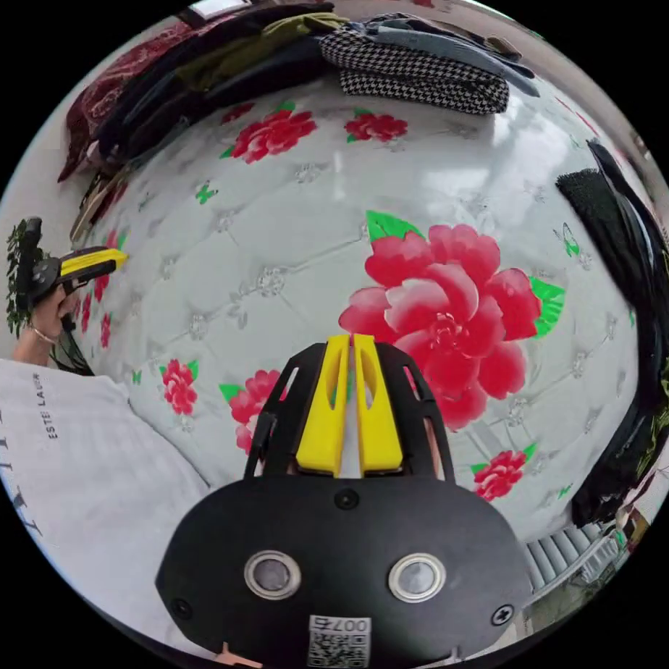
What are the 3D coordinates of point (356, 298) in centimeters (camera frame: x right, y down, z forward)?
(2.0, -3.2, 18.1)

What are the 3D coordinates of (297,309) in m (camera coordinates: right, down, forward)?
(-0.035, -0.024, 0.192)

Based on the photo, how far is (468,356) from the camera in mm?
160

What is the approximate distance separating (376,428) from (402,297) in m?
0.134

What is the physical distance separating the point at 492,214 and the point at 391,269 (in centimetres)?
13.5

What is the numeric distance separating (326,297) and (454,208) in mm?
162

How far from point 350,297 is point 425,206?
123mm

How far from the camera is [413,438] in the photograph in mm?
62

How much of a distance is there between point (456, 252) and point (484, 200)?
0.081 m

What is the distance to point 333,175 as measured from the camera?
0.629 ft

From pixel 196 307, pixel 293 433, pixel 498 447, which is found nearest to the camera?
pixel 293 433

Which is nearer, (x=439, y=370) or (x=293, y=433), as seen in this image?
(x=293, y=433)

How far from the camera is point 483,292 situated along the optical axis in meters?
0.157

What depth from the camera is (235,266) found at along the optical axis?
0.689 ft

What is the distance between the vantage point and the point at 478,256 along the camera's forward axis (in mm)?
159

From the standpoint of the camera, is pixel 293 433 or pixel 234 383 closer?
pixel 293 433

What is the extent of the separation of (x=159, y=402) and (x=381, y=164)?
446 millimetres

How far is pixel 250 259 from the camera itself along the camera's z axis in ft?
0.676

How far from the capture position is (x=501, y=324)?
0.153 metres

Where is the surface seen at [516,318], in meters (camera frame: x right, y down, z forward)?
(0.176, -0.018, 0.149)

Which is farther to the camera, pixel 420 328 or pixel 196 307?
pixel 196 307

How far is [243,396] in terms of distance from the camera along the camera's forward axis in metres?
0.205

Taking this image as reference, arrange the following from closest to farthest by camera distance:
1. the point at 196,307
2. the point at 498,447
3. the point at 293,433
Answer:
the point at 293,433 → the point at 498,447 → the point at 196,307
